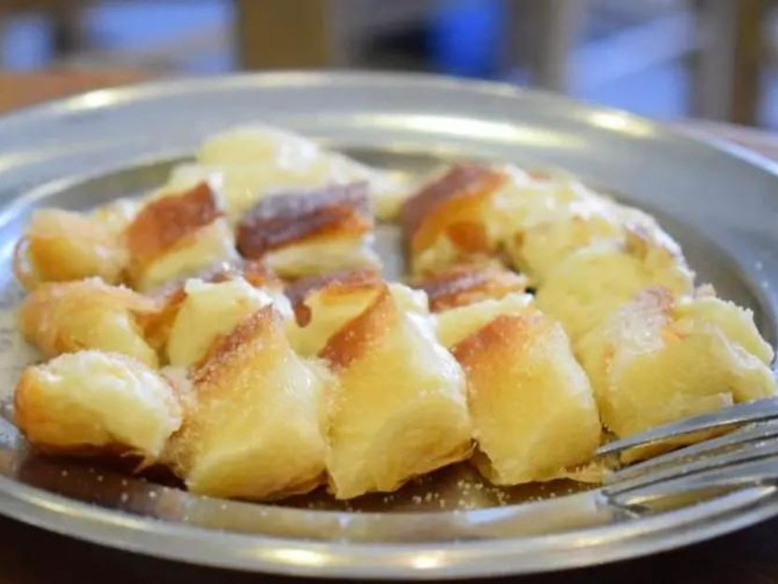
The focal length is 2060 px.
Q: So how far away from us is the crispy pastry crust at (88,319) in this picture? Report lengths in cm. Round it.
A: 55
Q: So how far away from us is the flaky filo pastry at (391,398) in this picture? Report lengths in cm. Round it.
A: 51
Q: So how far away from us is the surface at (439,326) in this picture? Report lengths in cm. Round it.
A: 55
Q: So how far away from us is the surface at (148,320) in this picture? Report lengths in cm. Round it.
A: 55
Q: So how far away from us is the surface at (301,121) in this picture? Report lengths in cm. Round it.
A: 73
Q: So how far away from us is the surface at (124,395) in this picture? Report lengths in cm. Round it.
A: 50
